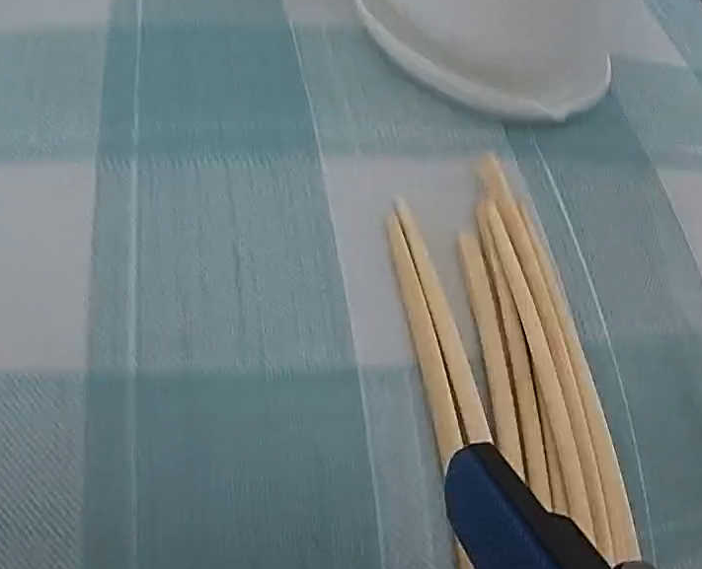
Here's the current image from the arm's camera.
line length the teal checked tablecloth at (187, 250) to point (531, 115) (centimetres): 13.6
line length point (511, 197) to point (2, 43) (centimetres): 19.6
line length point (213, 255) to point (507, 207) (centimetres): 9.8
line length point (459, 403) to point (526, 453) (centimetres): 2.4
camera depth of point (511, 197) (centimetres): 20.4
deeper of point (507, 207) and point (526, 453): point (507, 207)
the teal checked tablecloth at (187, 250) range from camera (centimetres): 16.8
